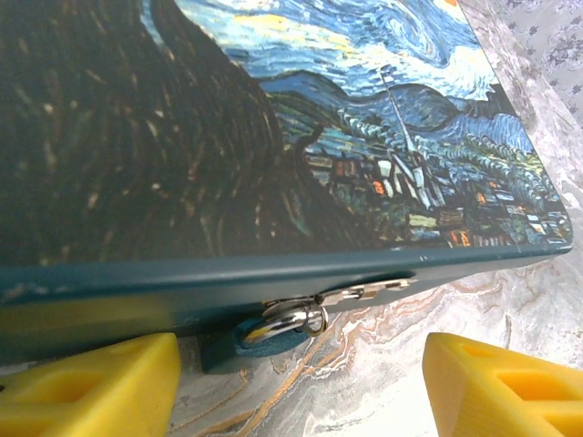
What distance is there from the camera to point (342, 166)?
0.062m

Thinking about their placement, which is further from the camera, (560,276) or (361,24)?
(560,276)

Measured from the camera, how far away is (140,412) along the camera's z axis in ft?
0.238

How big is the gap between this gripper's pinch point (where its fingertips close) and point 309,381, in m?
0.038

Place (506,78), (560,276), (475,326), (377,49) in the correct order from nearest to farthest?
(377,49), (475,326), (560,276), (506,78)

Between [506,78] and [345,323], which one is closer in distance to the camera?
[345,323]

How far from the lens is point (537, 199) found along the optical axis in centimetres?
10.4

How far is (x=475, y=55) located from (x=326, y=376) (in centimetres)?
12.7

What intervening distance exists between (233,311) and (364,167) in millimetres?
47

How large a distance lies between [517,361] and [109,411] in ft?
0.258

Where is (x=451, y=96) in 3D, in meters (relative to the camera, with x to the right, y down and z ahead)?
(0.044, -0.035, 0.100)

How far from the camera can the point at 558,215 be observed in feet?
0.353

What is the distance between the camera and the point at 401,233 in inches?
2.47

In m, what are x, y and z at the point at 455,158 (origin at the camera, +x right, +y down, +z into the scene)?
(0.039, -0.015, 0.086)

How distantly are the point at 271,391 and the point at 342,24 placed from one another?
10.8 centimetres

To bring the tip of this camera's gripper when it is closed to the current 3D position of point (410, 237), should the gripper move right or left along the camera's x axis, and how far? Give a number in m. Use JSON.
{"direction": "right", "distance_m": 0.019}

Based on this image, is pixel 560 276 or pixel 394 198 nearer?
pixel 394 198

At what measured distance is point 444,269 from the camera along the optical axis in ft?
0.240

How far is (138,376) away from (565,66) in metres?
0.717

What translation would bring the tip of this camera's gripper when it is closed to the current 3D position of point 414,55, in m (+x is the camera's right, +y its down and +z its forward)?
(0.031, -0.080, 0.005)

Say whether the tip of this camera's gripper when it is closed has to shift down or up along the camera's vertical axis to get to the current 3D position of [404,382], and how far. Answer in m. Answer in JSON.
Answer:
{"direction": "down", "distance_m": 0.032}

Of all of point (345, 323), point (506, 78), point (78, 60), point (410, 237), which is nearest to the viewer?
point (78, 60)

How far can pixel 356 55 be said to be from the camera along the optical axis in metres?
0.081

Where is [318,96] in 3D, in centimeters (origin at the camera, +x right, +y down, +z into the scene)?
(0.4, -2.3, 6.6)

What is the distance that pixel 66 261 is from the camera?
0.109 feet

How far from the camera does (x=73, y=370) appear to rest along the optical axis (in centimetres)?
7.0

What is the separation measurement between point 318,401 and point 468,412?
6.3 centimetres
